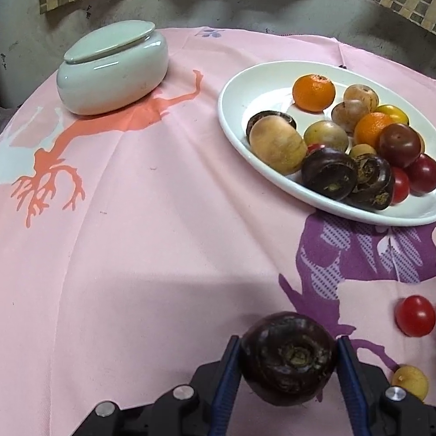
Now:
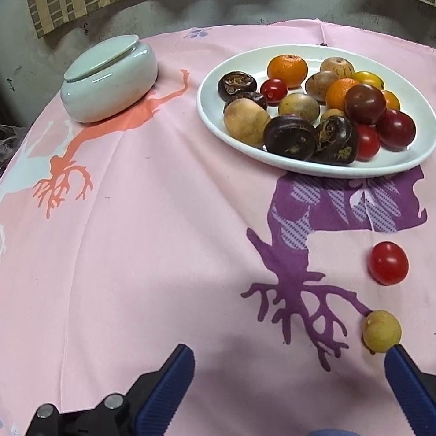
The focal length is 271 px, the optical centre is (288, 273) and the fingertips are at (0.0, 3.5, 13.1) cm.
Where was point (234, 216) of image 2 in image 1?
[262, 256]
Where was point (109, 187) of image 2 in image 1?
[105, 199]
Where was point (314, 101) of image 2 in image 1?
[343, 131]
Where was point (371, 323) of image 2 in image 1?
[403, 380]
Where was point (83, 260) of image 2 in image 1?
[72, 286]
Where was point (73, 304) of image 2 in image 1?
[61, 337]
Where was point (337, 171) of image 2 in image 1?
[370, 216]
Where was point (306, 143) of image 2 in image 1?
[348, 183]
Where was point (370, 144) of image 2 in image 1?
[401, 189]
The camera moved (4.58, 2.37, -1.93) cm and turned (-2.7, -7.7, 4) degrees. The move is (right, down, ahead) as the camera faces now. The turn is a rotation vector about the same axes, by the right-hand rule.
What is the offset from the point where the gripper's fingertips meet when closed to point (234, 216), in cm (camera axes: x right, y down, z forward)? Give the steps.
Same point in image 1: (262, 256)
Lens distortion: small
Corrected for the turn = (262, 256) rotated by (2.7, 7.7, -4) degrees = (297, 244)
Shift in x = 297 - 234 = 63 px
Pixels from centre = 297 - 288 = 9 px
Depth = (focal length * move right - pixels from centre * move ahead) / shift = (271 * 4.58 - 9 * (-1.93)) / 63 = (1241.18 - (-17.37)) / 63 = 1258.55 / 63 = 20.0 cm
Right of the camera = (x - centre x) * depth / focal length = (234 - 288) * 20.0 / 271 = -4.0 cm
Down from the camera = (y - centre y) * depth / focal length = (216 - 273) * 20.0 / 271 = -4.2 cm
Offset = (right, down, depth) - fingertips = (-4.0, -4.2, 20.0) - (0.0, 3.5, 13.1) = (-4.0, -7.7, 6.9) cm
Between the fingers? no
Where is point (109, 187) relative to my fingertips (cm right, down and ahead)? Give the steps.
Same point in image 1: (105, 199)
Lens distortion: too large to triangulate
Estimated depth ~ 20.4 cm
Right of the camera ~ -16.7 cm
Down from the camera ~ -8.1 cm
Offset = (right, down, depth) - fingertips = (-16.7, -8.1, 20.4) - (0.0, 3.5, 13.1) = (-16.7, -11.6, 7.3) cm
Between the fingers? no
